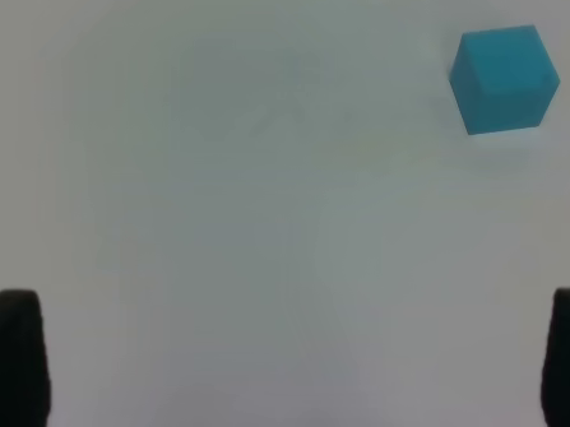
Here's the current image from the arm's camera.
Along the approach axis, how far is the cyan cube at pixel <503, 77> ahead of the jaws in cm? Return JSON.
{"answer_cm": 26.6}
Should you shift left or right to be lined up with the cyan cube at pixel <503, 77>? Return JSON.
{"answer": "right"}
